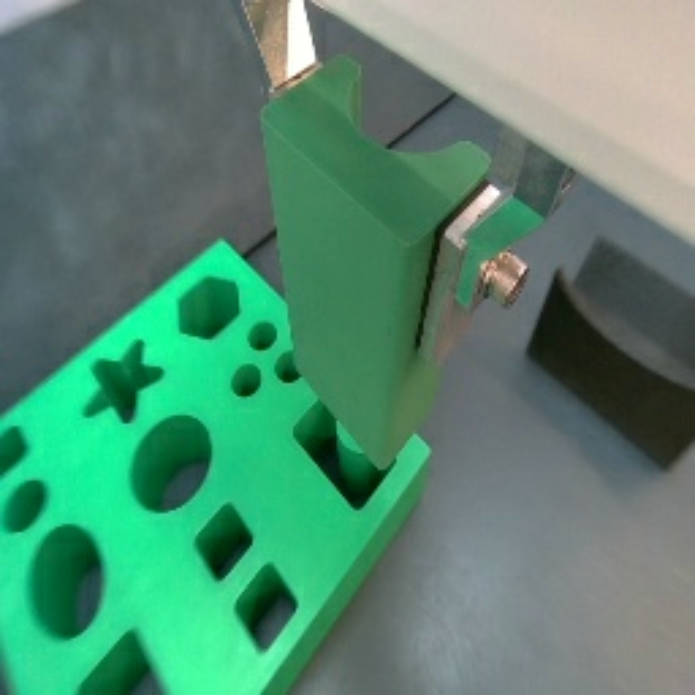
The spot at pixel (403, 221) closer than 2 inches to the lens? no
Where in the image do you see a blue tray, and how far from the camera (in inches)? I can't see the blue tray here.
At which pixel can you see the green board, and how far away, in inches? (191, 424), 12 inches
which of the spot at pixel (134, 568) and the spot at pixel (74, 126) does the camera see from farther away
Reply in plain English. Looks like the spot at pixel (74, 126).
